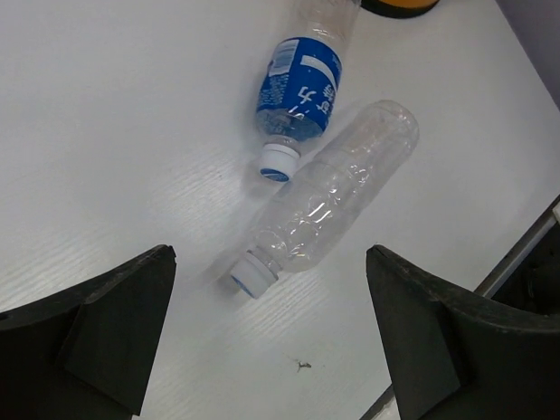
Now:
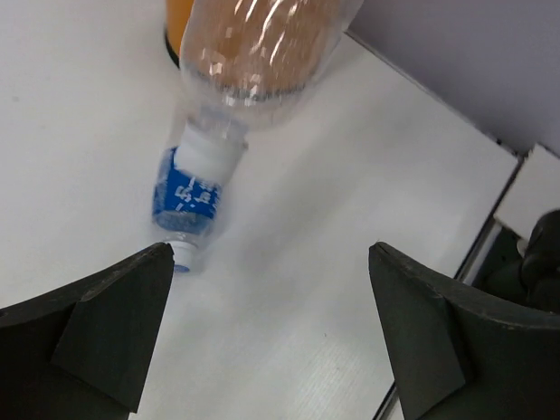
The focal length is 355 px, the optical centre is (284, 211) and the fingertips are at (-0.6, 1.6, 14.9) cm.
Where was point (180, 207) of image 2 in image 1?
[294, 110]
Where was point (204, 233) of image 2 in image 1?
[310, 143]
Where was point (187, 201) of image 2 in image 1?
[302, 105]
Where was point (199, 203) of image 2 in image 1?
[318, 110]
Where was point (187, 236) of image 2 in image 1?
[293, 142]
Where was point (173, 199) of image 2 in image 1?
[292, 99]
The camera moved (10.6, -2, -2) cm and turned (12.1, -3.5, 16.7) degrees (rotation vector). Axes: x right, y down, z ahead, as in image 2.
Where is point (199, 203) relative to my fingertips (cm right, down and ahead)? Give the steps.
Match in image 1: (318, 110)
Lens distortion: small
Corrected for the turn = (318, 110) rotated by (-12.1, 3.5, -16.7) degrees = (319, 178)
Shift in x = 319 − 199 = 120 px
Pixels from centre = 319 − 284 = 35 px
Depth = (focal length × move right − pixels from centre × move ahead) / shift = (355 × 10.6 − 35 × (-2)) / 120 = (3763 − (-70)) / 120 = 3833 / 120 = 31.9 cm
Right of the camera = (x − centre x) × depth / focal length = (199 − 284) × 31.9 / 355 = -7.6 cm
Down from the camera = (y − centre y) × depth / focal length = (203 − 211) × 31.9 / 355 = -0.7 cm
From the fingertips = (right, down, depth) − fingertips = (-7.6, -0.7, 31.9) − (-0.6, 1.6, 14.9) = (-7.0, -2.3, 17.0) cm
Between the fingers? no
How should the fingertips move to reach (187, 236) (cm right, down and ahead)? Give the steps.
Match in image 1: (293, 142)
Lens distortion: small
Corrected for the turn = (293, 142) rotated by (-12.1, 3.5, -16.7) degrees = (305, 214)
Shift in x = 305 − 187 = 118 px
Pixels from centre = 305 − 284 = 21 px
Depth = (focal length × move right − pixels from centre × move ahead) / shift = (355 × 10.6 − 21 × (-2)) / 118 = (3763 − (-42)) / 118 = 3805 / 118 = 32.2 cm
Right of the camera = (x − centre x) × depth / focal length = (187 − 284) × 32.2 / 355 = -8.8 cm
Down from the camera = (y − centre y) × depth / focal length = (236 − 211) × 32.2 / 355 = 2.3 cm
From the fingertips = (right, down, depth) − fingertips = (-8.8, 2.3, 32.2) − (-0.6, 1.6, 14.9) = (-8.2, 0.7, 17.3) cm
Between the fingers? no
